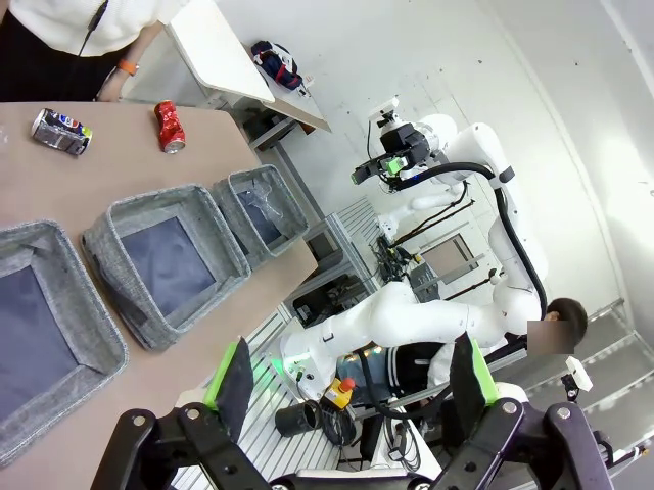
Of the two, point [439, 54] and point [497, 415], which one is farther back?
point [439, 54]
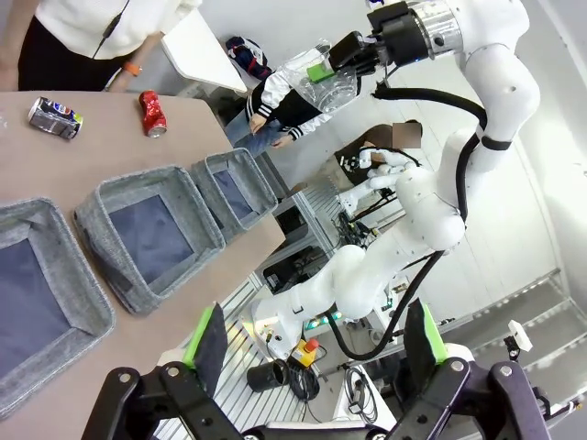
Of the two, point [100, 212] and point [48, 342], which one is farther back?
point [100, 212]
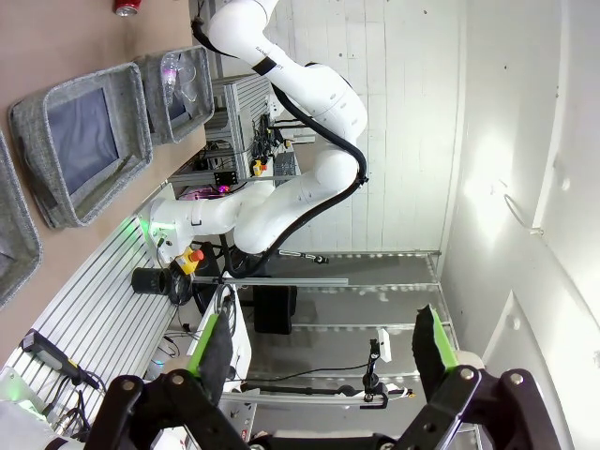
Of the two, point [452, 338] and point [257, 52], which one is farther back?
point [452, 338]
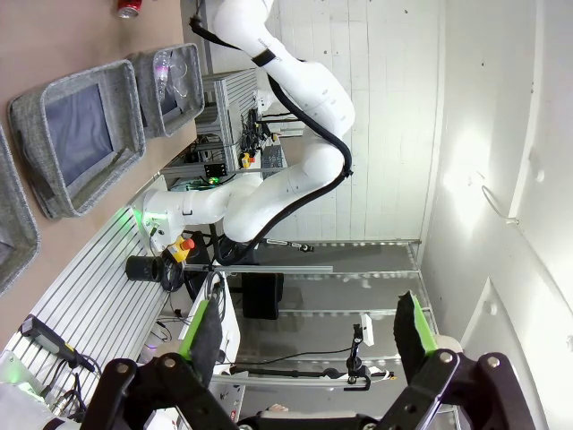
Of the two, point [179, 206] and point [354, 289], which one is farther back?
point [354, 289]
